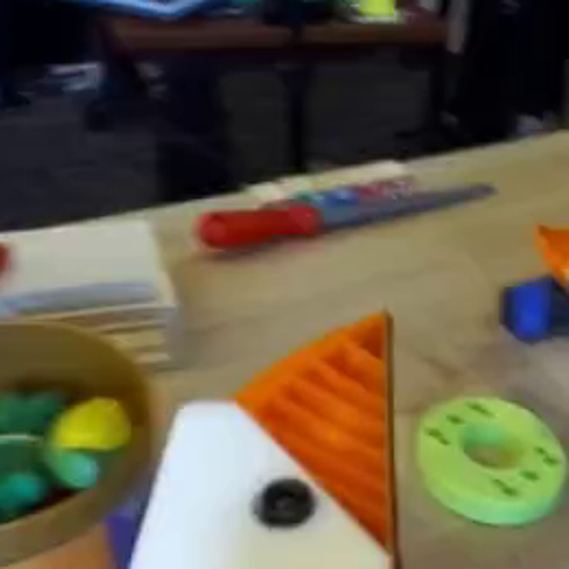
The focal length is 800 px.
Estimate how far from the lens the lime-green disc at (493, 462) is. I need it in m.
0.440

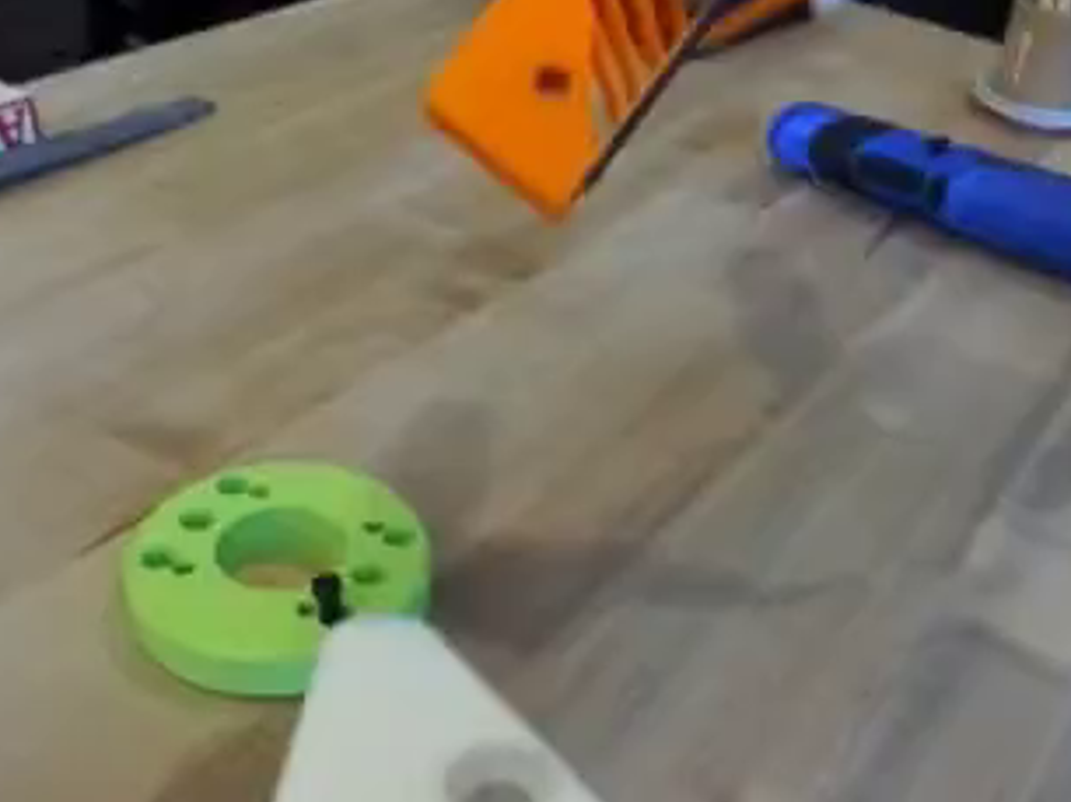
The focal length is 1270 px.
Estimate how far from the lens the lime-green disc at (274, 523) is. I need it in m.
0.399

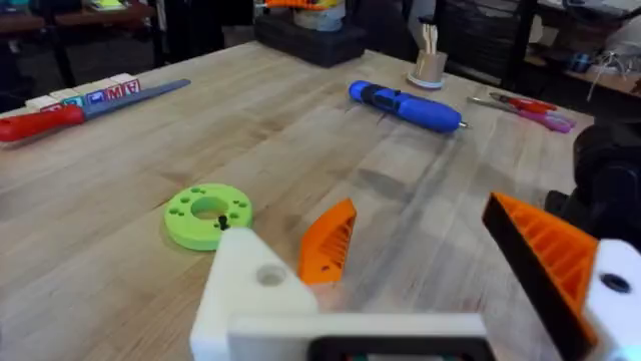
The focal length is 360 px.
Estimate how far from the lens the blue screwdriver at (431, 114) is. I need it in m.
0.612

